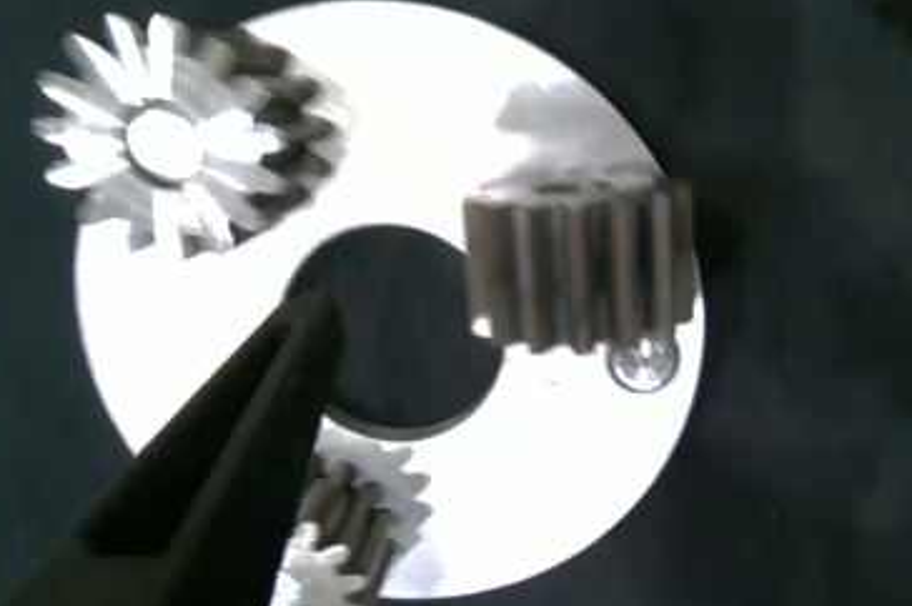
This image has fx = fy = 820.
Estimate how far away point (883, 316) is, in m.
0.185
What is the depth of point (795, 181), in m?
0.175
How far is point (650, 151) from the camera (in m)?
0.172
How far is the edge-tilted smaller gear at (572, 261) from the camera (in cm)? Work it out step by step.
Physical size ≈ 3.9 cm
Edges: (466, 266), (691, 257)
Apparent size = √((691 - 466)² + (266 - 257)²) = 225 px
Depth = focal length × physical size / apparent size = 820 × 3.9 / 225 = 14.2 cm
